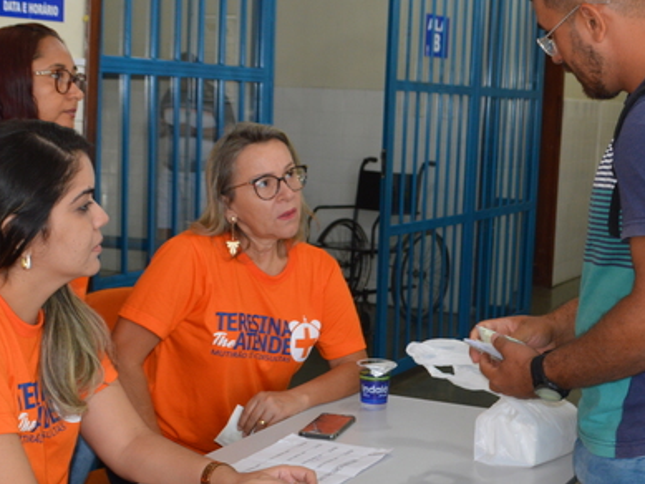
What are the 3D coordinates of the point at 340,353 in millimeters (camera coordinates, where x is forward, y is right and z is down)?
(2573, 45, 267)

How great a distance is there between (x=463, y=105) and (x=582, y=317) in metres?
4.38

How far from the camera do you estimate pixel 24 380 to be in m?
1.67

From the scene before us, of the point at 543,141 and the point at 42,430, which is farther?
the point at 543,141

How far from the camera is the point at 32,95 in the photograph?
2.50m

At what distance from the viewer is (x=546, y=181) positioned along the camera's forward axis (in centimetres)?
829

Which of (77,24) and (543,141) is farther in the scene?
(543,141)

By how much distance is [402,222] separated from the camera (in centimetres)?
549

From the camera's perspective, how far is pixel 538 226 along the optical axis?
8.37 meters

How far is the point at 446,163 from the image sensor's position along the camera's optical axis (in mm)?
5860

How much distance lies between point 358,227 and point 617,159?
5.34 metres

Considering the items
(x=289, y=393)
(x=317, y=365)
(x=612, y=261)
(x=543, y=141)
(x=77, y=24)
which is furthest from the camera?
(x=543, y=141)

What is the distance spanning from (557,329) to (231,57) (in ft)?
7.41

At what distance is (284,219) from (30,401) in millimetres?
890

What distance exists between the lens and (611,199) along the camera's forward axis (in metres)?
1.67

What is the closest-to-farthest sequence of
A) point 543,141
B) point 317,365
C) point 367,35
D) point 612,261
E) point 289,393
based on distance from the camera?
point 612,261, point 289,393, point 317,365, point 367,35, point 543,141

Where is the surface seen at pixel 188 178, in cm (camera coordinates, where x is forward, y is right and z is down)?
(387, -48, -23)

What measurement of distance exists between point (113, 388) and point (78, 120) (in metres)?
1.54

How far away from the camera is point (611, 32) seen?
1.70 meters

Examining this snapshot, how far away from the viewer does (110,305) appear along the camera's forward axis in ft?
8.55

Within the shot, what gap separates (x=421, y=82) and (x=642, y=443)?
410cm

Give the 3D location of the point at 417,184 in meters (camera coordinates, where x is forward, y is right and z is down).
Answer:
(5.55, 0.49, -0.30)

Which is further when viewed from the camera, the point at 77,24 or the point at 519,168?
the point at 519,168
